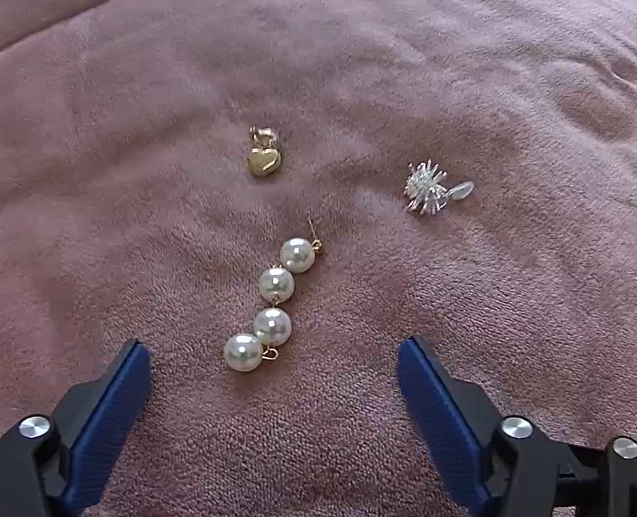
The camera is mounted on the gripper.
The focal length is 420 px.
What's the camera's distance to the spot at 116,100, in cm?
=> 18.6 centimeters.
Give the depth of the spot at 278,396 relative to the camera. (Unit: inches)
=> 4.5 inches.
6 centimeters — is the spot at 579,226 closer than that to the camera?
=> No.
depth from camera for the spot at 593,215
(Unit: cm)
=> 14.8 centimeters.
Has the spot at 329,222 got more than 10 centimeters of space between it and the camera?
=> Yes.
